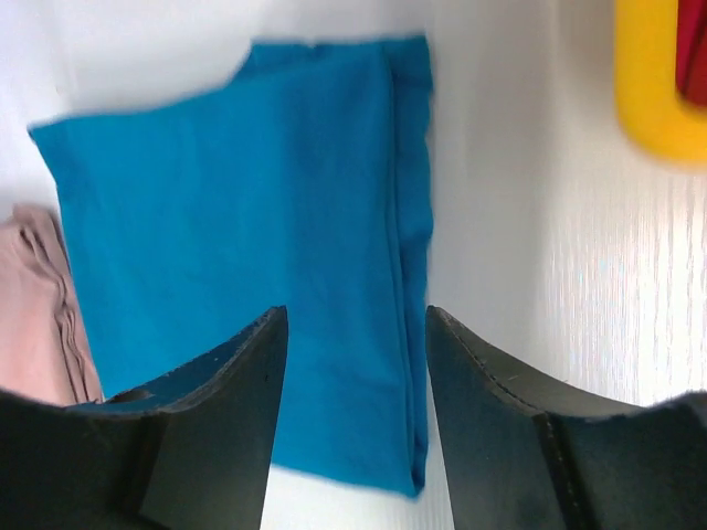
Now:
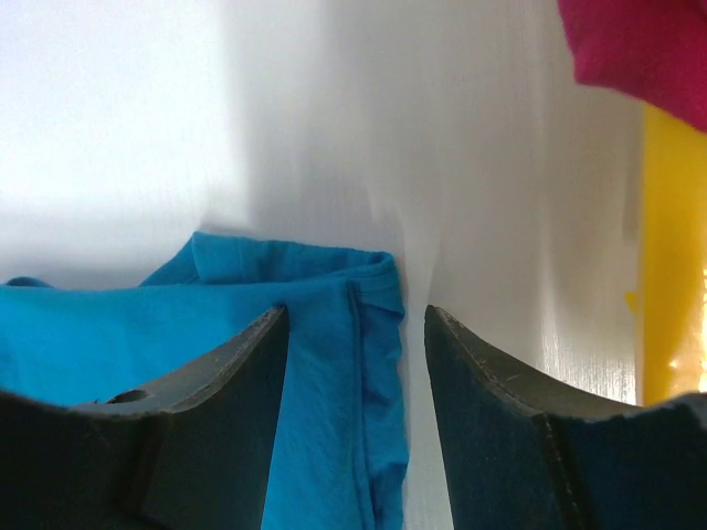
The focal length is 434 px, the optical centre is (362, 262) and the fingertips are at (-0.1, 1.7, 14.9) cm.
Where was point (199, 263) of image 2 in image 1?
[257, 57]
